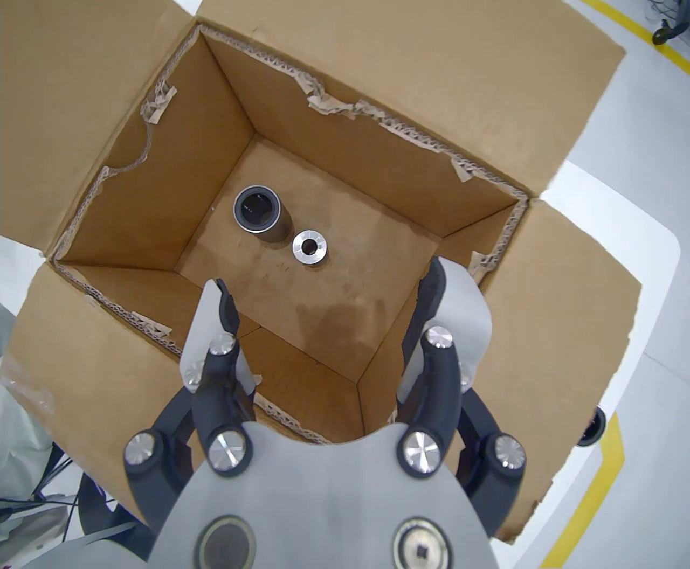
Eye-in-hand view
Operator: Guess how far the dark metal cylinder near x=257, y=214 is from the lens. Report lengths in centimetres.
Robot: 29 cm
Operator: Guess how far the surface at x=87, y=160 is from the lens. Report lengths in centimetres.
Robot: 19 cm
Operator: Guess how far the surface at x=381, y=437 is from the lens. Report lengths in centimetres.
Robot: 6 cm
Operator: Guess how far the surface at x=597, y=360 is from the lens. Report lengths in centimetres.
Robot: 17 cm
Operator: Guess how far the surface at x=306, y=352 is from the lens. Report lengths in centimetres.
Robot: 33 cm
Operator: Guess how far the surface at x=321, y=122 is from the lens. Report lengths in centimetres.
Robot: 23 cm
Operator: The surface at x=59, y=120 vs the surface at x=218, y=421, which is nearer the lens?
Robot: the surface at x=218, y=421
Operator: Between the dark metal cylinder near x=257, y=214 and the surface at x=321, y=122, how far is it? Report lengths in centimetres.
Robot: 12 cm
